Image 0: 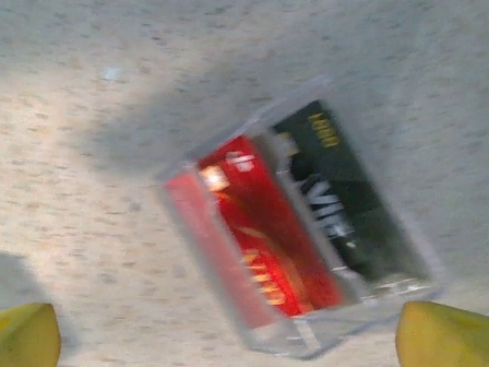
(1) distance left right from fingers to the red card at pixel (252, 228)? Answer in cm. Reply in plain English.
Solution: 1.2 centimeters right.
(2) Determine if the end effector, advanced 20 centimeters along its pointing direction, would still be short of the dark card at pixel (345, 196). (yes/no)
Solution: no
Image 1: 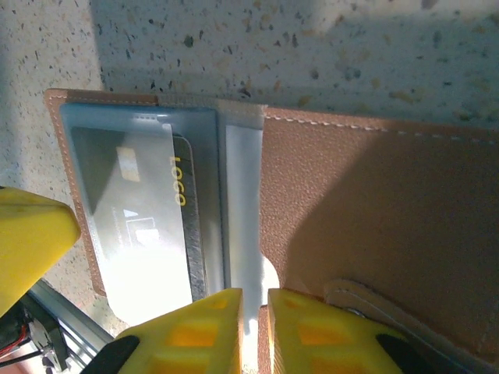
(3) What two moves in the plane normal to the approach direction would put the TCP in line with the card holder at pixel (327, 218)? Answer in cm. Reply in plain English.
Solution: It needs 1.8 centimeters right and 3.3 centimeters up.
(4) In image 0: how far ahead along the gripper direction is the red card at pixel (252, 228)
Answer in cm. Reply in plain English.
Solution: Something like 9.2 centimeters.
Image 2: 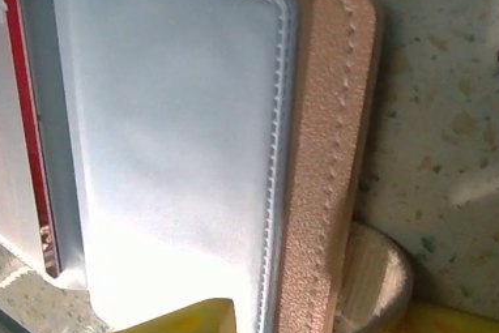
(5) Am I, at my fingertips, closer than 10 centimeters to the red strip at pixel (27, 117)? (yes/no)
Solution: yes
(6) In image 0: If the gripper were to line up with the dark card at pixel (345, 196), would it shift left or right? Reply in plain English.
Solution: Going by the photo, right.
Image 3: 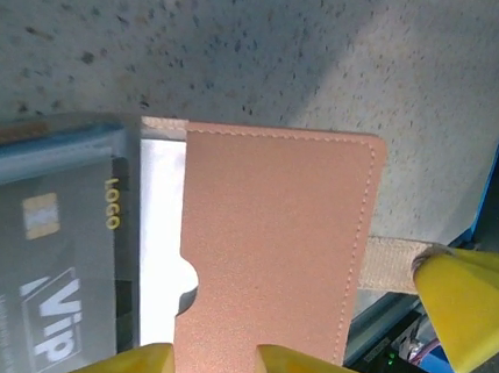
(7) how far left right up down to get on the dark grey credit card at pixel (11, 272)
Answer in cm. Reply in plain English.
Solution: About 5.1 centimeters left and 0.6 centimeters up.
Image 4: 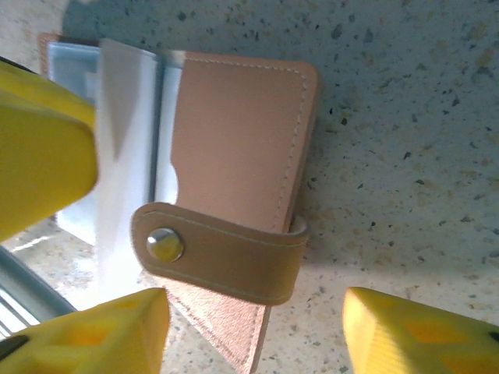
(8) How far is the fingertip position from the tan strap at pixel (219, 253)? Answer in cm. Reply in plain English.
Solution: Distance is 2.6 centimeters.
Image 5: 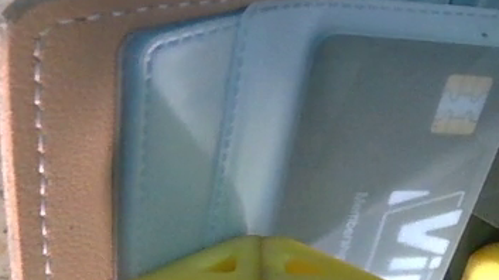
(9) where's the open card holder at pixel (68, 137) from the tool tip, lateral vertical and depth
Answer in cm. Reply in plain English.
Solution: 2.3 centimeters left, 3.5 centimeters up and 1.3 centimeters back in the gripper frame.
